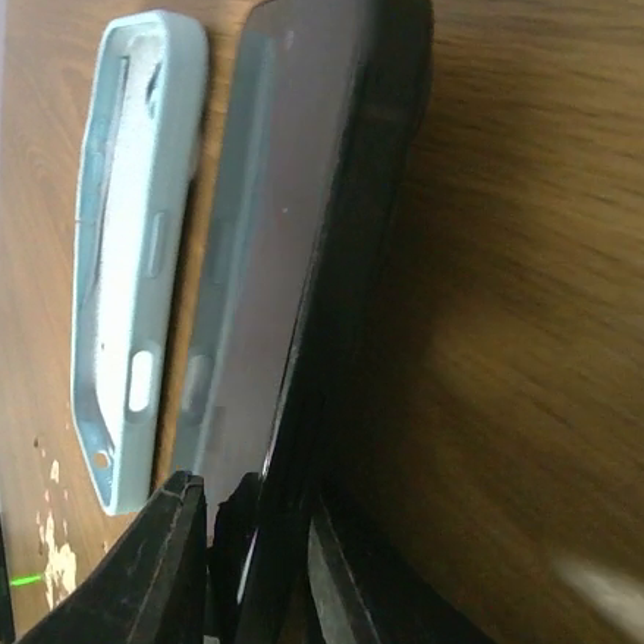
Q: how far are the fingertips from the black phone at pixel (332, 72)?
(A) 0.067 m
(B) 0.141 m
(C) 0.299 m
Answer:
A
